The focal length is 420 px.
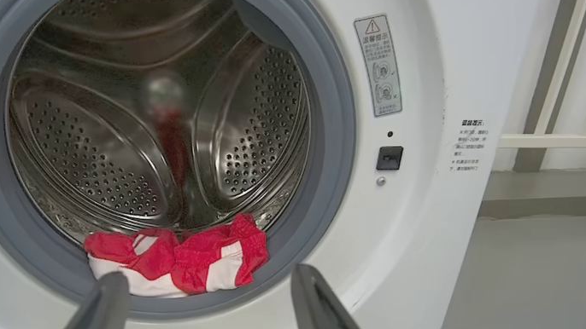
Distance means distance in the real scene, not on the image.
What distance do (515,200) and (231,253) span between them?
110.2 cm

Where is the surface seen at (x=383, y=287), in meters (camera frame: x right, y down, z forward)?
(0.084, 0.117, 0.404)

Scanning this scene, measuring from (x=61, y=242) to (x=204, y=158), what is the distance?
32.8cm

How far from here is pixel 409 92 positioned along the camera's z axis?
0.362m

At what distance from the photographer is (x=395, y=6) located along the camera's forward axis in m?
0.331

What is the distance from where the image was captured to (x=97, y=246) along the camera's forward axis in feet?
1.217

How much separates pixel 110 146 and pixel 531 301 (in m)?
0.881

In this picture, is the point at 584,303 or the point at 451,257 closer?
the point at 451,257

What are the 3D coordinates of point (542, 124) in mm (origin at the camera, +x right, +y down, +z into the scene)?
(740, -114, 1394)

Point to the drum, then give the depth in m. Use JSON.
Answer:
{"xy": [85, 154], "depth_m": 0.583}

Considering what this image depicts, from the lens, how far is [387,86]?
0.355 meters

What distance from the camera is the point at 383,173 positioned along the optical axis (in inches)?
15.07

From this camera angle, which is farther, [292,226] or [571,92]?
[571,92]

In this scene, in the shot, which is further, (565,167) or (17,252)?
(565,167)

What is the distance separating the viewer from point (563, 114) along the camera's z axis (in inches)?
57.01

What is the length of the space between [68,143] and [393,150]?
0.450 meters

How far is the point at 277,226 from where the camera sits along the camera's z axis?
16.21 inches

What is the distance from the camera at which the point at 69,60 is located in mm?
545
